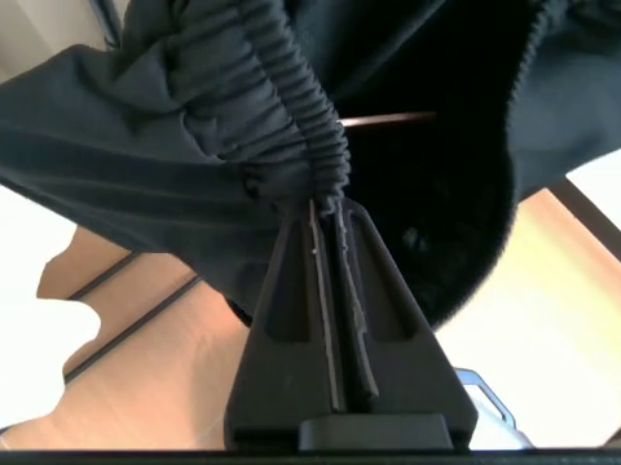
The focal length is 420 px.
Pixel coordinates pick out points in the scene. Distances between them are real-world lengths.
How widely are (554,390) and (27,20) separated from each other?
1.520m

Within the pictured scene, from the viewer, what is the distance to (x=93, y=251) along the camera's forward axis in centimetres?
115.9

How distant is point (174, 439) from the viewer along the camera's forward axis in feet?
3.478

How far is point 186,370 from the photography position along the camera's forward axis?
1111 millimetres

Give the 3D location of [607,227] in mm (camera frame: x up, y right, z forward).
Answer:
(13, 877, 1267)

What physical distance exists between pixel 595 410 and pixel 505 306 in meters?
0.357

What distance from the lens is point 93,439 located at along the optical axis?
1037 millimetres

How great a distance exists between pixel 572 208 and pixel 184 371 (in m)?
1.259

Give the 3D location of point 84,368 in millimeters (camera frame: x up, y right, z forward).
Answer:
(-361, -596, 1074)

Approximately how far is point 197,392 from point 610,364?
1162 mm

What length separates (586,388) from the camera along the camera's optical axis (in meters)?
1.195

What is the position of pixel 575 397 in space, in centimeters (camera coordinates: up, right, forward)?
(-45.9, 73.5, 118.5)

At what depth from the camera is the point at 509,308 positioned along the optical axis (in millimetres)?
1246

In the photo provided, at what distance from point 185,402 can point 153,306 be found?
0.888ft

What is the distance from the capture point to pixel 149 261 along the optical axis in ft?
3.842

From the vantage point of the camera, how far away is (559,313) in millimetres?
1253

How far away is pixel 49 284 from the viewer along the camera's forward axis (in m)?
1.115

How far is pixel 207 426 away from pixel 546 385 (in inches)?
36.87
